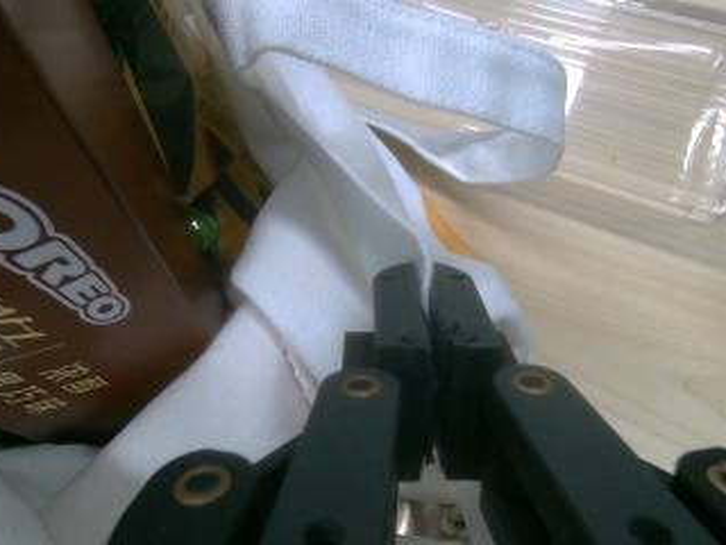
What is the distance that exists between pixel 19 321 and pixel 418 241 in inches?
3.61

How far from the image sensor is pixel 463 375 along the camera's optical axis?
0.255 feet

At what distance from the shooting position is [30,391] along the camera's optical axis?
13.1cm

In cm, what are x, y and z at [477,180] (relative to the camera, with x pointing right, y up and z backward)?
(4.7, 3.7, -20.0)

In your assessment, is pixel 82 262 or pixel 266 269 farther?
pixel 266 269

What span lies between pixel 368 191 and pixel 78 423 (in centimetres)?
10.8

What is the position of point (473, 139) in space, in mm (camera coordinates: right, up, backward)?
(46, 55, -204)

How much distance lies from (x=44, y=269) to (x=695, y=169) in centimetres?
24.1

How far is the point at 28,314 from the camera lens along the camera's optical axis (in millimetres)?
110

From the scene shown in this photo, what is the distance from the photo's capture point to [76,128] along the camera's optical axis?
3.33 inches

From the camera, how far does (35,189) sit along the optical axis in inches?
3.50

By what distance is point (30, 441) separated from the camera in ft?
0.479

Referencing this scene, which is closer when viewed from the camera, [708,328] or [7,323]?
[7,323]

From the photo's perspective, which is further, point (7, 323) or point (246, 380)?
point (246, 380)

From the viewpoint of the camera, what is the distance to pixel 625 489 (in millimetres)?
51

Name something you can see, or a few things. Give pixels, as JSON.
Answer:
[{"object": "clear plastic box", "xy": [690, 103]}]

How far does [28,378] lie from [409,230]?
104mm

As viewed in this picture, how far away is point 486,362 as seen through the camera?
7.7 cm
